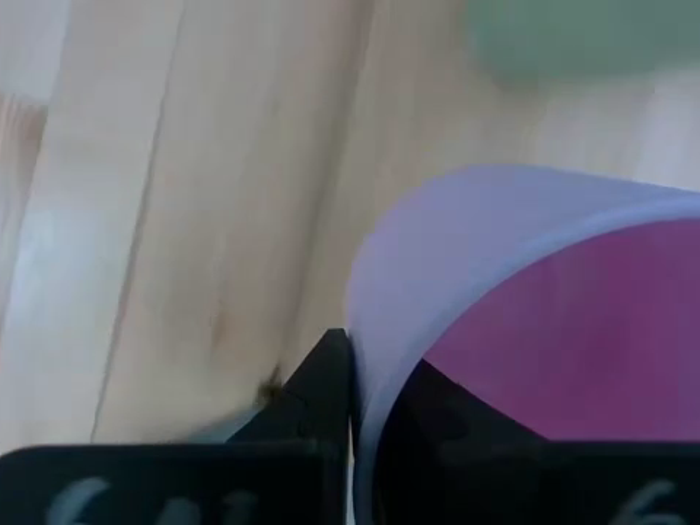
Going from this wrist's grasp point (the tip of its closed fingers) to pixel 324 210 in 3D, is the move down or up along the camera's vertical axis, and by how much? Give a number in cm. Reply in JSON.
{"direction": "up", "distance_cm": 4.5}

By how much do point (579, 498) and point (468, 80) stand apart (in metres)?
0.19

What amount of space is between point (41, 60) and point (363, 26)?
0.481ft

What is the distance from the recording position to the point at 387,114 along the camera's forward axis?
189mm

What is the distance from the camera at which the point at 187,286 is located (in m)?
0.21

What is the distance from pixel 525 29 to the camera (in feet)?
0.68

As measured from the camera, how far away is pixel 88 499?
1.35 inches

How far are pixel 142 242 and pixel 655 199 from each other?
0.19 meters

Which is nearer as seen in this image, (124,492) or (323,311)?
(124,492)

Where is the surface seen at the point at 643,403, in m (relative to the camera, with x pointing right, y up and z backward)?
(0.076, -0.037, -0.129)

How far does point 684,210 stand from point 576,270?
0.07m

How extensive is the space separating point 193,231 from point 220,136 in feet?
0.15

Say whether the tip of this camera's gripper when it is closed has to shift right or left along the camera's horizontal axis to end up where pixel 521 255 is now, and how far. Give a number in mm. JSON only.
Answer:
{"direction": "right", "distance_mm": 23}

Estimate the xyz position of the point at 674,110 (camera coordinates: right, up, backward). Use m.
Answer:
(0.153, 0.072, -0.237)

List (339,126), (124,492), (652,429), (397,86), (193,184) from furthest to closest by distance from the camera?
(339,126)
(193,184)
(397,86)
(652,429)
(124,492)

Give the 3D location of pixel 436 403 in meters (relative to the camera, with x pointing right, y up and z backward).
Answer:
(0.012, -0.021, -0.070)

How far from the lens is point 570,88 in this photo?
0.22 meters

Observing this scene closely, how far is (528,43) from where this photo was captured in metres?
0.21

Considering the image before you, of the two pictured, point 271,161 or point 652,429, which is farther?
point 271,161

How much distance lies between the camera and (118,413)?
0.20 m

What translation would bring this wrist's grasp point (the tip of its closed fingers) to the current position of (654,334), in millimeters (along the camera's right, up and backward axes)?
(78, 1, -18)

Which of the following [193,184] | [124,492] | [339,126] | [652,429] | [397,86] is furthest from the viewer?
[339,126]

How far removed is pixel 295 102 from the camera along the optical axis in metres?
0.22

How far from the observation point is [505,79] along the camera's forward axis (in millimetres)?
206

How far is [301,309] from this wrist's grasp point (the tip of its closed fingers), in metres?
0.12

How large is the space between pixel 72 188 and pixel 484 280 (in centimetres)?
19.0

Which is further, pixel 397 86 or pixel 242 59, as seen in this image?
pixel 242 59
